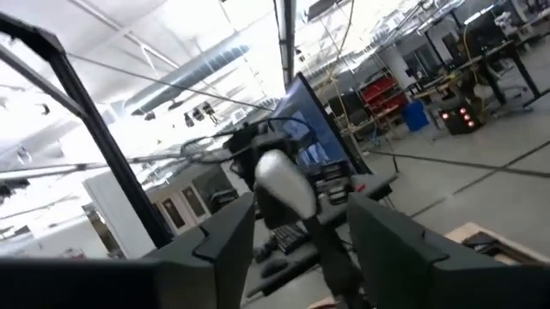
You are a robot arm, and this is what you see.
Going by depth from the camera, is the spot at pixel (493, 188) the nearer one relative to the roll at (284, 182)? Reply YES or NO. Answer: NO
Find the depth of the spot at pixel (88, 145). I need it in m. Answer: I'd say 3.751 m.
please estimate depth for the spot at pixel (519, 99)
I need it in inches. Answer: It's roughly 165.3 in from the lens.
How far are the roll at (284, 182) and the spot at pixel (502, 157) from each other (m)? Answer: roughly 3.751 m
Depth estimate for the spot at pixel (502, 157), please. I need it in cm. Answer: I'd estimate 308.1 cm.
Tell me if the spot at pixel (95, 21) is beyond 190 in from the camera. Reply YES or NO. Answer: NO
